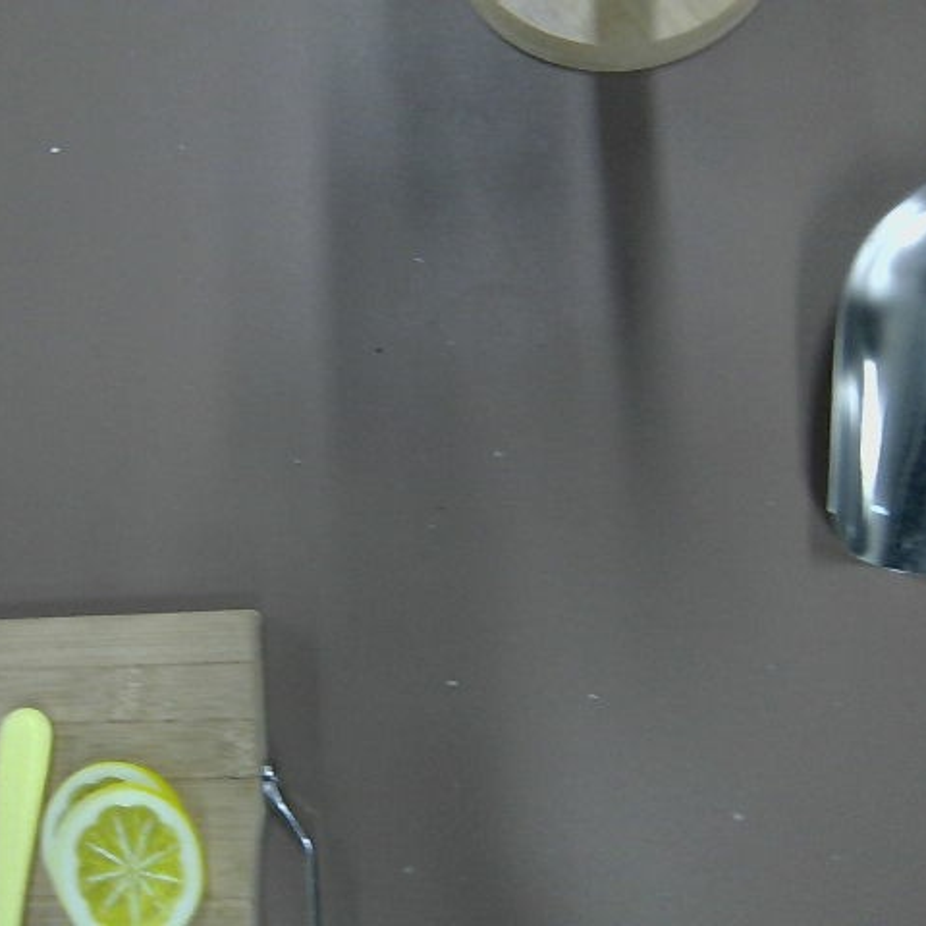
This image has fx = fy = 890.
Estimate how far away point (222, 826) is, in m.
0.354
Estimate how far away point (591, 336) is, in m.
0.379
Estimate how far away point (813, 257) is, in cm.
37.2
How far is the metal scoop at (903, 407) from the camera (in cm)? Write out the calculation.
True span ≈ 13.9 cm
Opposite edges: (903, 201), (903, 570)
Span in pixels = 570 - 201 = 369 px
Distance = focal length * true span / span in pixels = 890 * 13.9 / 369 = 33.5 cm
